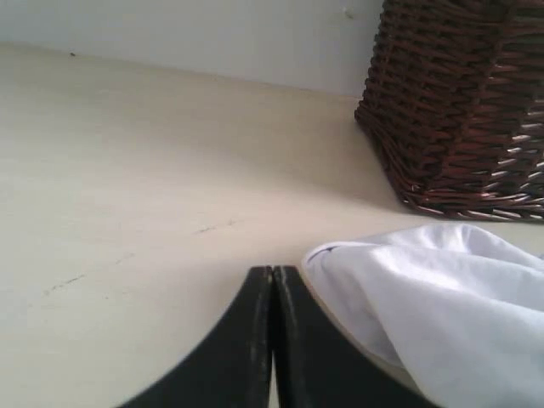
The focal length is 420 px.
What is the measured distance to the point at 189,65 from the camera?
656 mm

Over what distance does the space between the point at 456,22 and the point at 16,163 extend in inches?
17.07

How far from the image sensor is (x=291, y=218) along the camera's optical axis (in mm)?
414

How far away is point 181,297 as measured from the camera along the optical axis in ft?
1.051

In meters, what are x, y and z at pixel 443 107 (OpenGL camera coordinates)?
(0.163, 0.073, -0.396)

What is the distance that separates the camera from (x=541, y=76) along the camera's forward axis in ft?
1.162

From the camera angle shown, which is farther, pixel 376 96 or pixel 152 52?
pixel 152 52

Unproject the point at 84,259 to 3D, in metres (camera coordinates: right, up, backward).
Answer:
(-0.148, -0.059, -0.335)

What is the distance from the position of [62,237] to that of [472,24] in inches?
15.08

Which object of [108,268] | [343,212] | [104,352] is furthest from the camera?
[343,212]

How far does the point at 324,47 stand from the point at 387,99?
174mm

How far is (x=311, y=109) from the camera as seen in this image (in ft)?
2.047

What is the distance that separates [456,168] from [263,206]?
0.195 m

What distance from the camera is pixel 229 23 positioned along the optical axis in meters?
0.617

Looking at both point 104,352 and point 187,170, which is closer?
point 104,352

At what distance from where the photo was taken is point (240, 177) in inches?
18.02

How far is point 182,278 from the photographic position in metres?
0.334

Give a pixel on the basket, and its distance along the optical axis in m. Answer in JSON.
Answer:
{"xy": [467, 102], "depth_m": 0.378}
